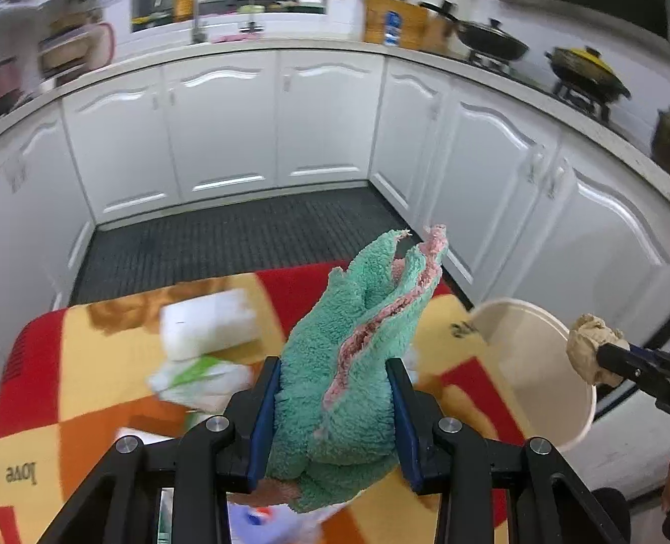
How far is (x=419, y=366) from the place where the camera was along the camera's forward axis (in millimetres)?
280

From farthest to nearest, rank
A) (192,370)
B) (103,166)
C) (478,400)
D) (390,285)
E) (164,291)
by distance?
(103,166) → (164,291) → (478,400) → (192,370) → (390,285)

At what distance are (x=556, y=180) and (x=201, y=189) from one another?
4.343 feet

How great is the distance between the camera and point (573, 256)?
575mm

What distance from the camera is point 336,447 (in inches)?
3.11

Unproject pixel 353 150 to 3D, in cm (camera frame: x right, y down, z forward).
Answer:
(8.8, -58.3, 141.0)

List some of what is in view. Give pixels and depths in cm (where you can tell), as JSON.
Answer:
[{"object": "blanket", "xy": [60, 367]}, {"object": "green rag", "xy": [352, 362], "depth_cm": 9.1}]

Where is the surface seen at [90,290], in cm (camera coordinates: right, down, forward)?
(-94.6, 5.2, 92.9)

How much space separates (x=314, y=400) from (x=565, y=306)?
784 mm

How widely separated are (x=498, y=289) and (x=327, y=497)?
35.94 inches

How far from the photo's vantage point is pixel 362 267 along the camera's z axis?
0.126 metres

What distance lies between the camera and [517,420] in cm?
23.9

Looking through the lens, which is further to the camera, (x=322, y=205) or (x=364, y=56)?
(x=322, y=205)

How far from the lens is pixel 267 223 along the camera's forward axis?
1292 millimetres

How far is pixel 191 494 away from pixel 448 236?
1102 mm

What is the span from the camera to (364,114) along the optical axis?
4.225 feet

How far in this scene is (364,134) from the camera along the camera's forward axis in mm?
1362

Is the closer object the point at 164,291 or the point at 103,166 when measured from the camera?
the point at 164,291
